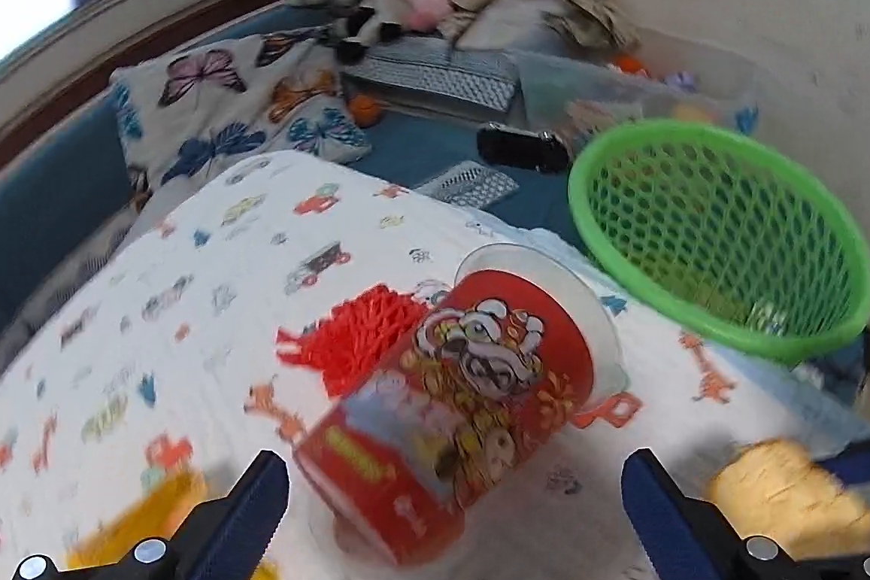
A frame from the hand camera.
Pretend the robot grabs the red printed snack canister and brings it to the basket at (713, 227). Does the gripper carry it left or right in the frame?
Right

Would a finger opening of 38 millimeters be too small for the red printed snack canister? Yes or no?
Yes

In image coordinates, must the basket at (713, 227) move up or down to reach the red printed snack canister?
Down

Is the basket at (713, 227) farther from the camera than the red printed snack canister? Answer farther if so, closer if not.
Farther

